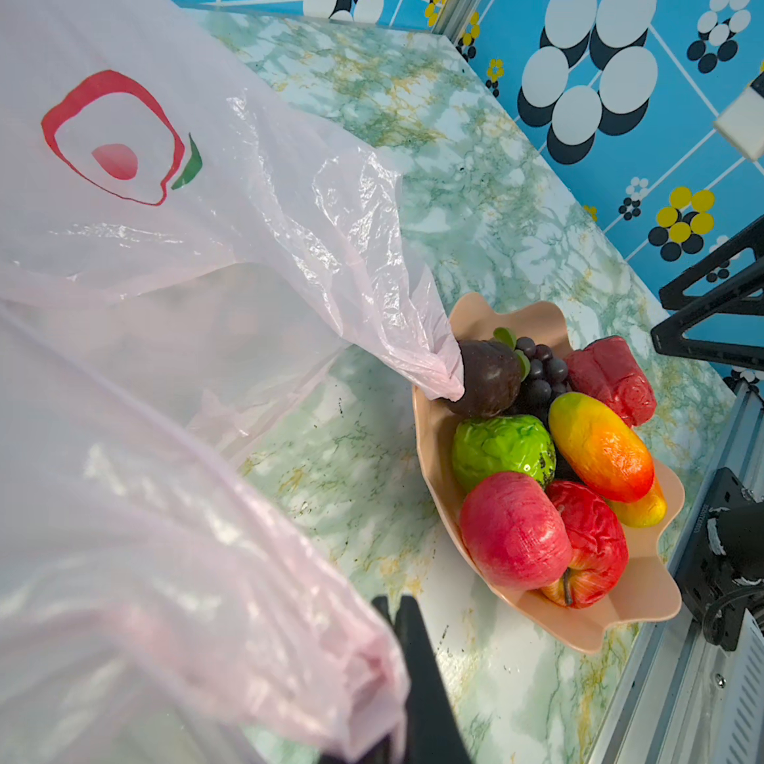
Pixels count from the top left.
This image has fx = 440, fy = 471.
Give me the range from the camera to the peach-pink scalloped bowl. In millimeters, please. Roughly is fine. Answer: 313 millimeters
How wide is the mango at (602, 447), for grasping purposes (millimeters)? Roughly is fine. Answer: 44 millimeters
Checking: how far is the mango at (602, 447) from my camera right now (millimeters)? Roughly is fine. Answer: 294 millimeters
